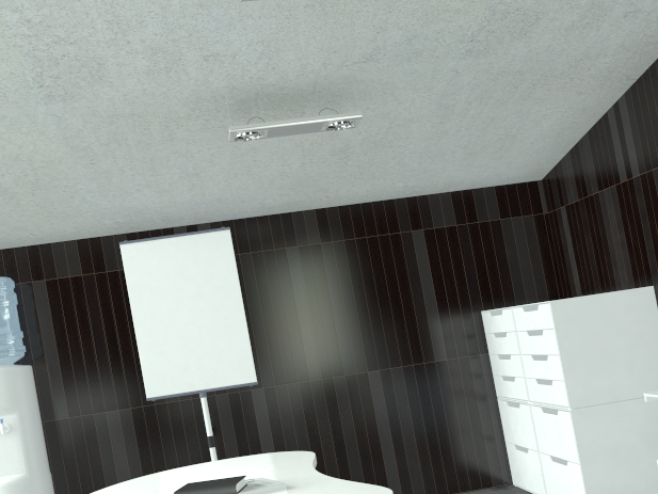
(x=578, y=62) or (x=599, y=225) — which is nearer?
(x=578, y=62)

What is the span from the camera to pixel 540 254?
6.37 metres

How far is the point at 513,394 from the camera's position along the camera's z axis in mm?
5822

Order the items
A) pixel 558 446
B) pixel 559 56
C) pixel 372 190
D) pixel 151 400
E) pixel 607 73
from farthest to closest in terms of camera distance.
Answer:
pixel 372 190, pixel 151 400, pixel 558 446, pixel 607 73, pixel 559 56

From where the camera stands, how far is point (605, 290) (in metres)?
5.68

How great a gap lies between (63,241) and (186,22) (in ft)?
9.02

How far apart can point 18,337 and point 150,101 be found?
2.06m

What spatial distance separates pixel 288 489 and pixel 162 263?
316cm

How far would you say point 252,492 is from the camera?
105 inches

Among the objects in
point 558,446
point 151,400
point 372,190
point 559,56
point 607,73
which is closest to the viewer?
point 559,56

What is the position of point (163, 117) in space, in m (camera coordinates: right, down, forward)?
(-0.76, -0.59, 4.42)

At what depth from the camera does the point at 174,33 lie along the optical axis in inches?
145

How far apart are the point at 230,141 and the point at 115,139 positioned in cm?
58

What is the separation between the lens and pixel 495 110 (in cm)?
503

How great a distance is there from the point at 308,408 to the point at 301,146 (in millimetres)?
1858

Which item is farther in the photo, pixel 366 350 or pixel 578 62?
pixel 366 350

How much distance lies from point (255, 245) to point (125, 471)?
1649mm

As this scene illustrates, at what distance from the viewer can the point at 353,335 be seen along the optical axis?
6.15 meters

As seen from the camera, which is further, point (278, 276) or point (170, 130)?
point (278, 276)

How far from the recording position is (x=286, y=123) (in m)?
4.29

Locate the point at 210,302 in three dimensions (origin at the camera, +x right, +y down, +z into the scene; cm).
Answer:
(-71, 33, 566)

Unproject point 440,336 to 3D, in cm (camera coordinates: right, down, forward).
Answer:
(74, 59, 622)

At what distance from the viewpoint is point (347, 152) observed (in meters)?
5.27
